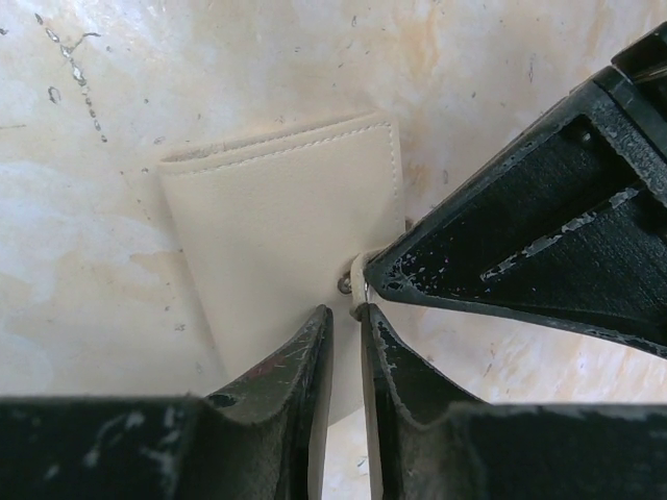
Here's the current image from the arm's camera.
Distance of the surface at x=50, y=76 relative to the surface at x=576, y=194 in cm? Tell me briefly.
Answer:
Estimated: 14 centimeters.
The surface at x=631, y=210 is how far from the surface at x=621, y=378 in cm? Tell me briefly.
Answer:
Roughly 29 centimeters.
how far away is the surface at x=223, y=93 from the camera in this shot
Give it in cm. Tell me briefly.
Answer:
14 centimeters from the camera.
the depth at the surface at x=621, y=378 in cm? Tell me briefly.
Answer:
Roughly 32 centimeters.
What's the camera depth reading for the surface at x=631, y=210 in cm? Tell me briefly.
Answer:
10 centimeters or so.
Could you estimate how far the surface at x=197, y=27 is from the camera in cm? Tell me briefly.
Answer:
About 13 centimeters from the camera.
